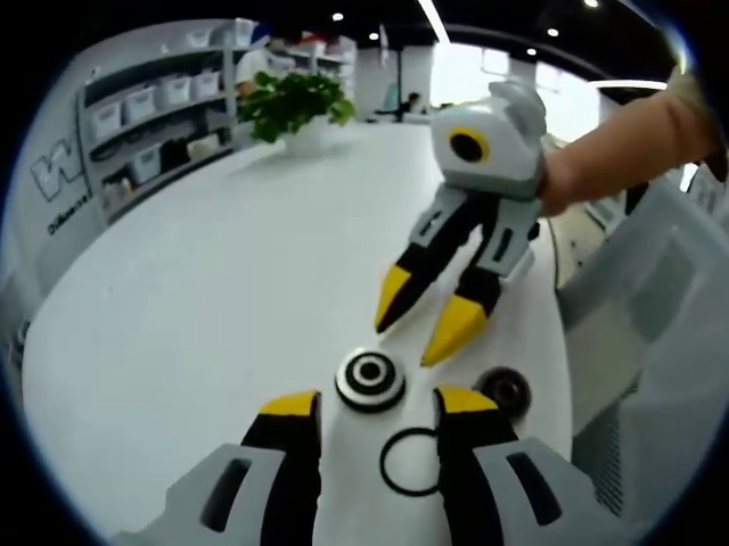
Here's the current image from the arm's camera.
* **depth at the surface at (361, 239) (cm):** 28.6
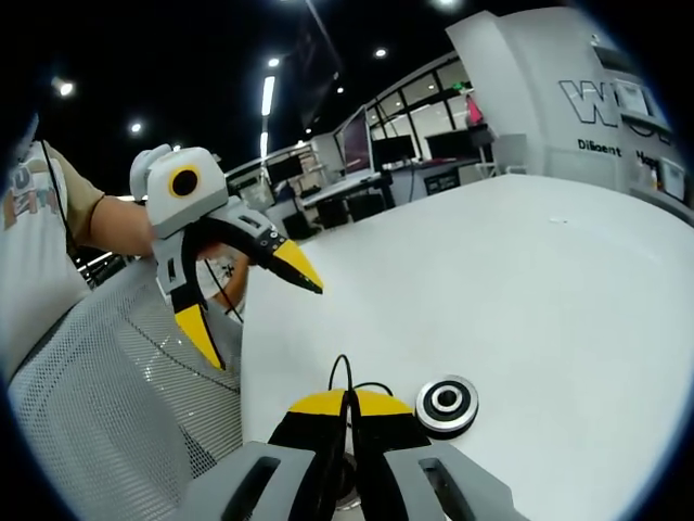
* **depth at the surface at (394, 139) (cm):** 208.0
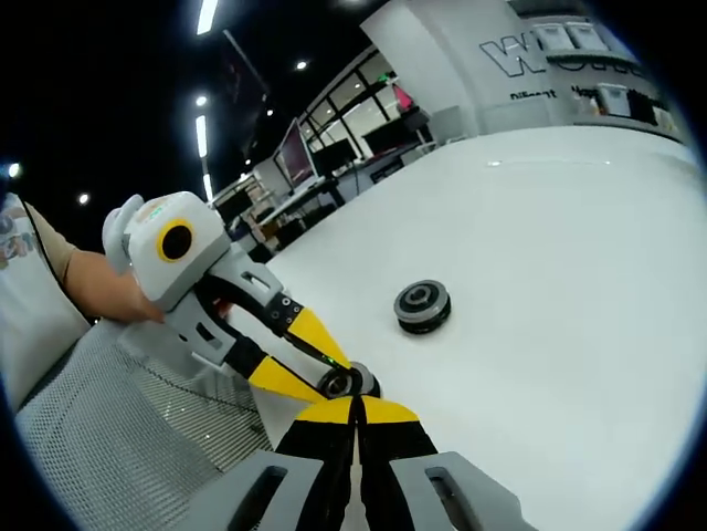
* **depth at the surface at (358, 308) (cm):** 23.1
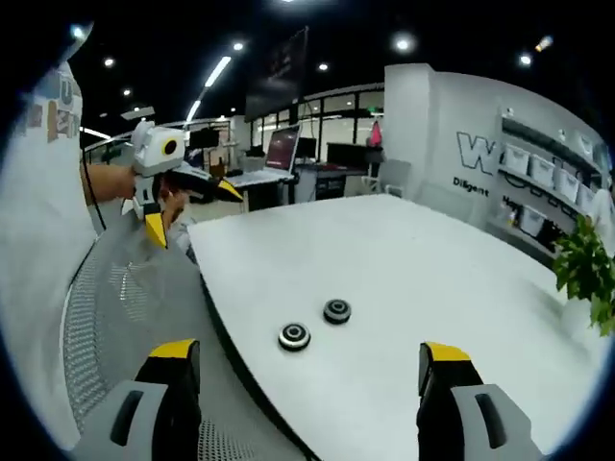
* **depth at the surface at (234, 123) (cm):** 368.8
